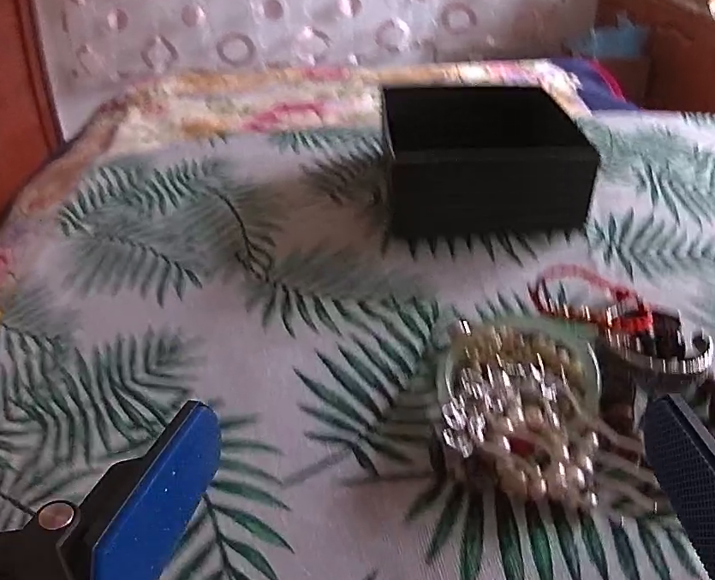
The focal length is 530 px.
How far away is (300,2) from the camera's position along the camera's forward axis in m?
1.88

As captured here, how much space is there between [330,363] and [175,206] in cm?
19.6

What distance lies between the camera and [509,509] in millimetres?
187

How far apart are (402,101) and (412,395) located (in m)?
0.24

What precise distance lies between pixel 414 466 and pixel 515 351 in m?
0.07

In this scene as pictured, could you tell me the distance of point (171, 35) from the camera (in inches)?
74.44

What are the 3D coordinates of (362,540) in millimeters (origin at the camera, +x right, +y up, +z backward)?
(-1, -95, -184)

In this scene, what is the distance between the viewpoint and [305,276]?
303 mm

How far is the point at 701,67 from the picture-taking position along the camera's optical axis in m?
1.40

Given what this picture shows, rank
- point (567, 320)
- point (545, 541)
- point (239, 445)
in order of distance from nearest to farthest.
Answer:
point (545, 541)
point (239, 445)
point (567, 320)

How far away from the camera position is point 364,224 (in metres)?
0.34

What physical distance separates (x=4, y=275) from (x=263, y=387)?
2.227 feet

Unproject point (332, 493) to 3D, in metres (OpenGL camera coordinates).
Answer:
(-0.012, -0.081, -0.200)

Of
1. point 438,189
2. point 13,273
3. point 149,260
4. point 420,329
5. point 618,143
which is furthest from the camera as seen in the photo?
point 13,273

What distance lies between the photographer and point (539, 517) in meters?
0.18

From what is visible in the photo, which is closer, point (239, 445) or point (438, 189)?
point (239, 445)

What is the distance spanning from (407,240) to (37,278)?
25.4 centimetres

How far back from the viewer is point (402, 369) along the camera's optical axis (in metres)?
0.24

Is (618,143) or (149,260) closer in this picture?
(149,260)

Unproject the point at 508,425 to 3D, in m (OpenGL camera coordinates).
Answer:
(0.057, -0.053, -0.192)

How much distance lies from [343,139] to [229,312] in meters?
0.22

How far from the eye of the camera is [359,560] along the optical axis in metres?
0.18

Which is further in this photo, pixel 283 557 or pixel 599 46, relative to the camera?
pixel 599 46
